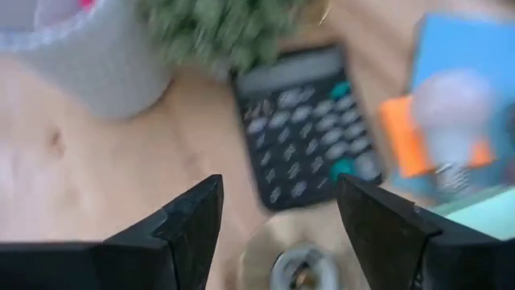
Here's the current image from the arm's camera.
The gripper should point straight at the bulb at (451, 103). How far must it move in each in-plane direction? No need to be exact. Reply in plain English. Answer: Slide 0.16 m to the right and 0.01 m up.
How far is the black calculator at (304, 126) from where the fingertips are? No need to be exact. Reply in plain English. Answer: Approximately 0.15 m.
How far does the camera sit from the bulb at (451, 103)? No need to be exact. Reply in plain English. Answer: I'd say 0.23 m.
